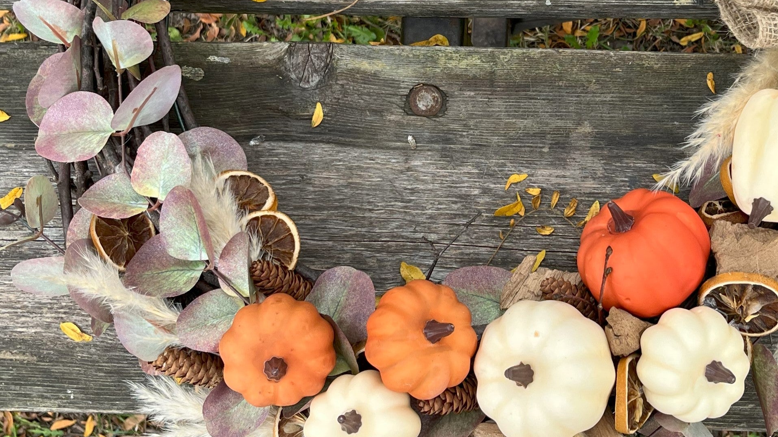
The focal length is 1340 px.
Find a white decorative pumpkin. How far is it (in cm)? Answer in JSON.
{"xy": [543, 372], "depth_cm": 77.9}
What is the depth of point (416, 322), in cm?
78.7
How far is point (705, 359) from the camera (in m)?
0.784
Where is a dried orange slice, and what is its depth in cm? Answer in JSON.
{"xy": [746, 301], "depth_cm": 80.9}
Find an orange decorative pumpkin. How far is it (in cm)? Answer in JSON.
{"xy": [644, 253], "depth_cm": 80.1}
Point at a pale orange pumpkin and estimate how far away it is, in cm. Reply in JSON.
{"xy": [420, 339], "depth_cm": 78.5}
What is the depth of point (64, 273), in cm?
82.0
